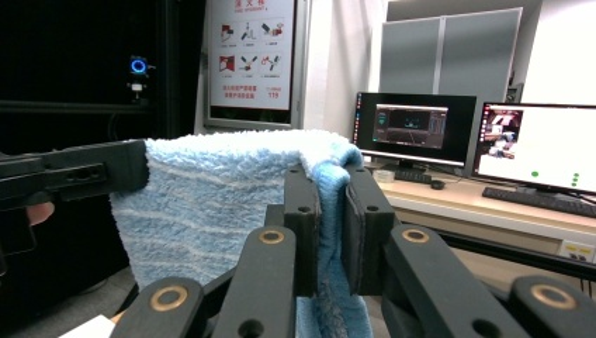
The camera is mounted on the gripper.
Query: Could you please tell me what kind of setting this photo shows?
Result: An indoor office or lab workspace.
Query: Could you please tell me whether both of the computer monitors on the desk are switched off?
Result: No, both monitors are switched on.
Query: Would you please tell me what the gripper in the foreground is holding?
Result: The gripper is holding a light blue towel with pale stripes.
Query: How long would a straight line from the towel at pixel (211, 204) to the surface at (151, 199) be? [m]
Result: It comes to 0.04 meters.
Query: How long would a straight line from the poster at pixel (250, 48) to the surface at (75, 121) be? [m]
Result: Around 0.85 meters, point to point.
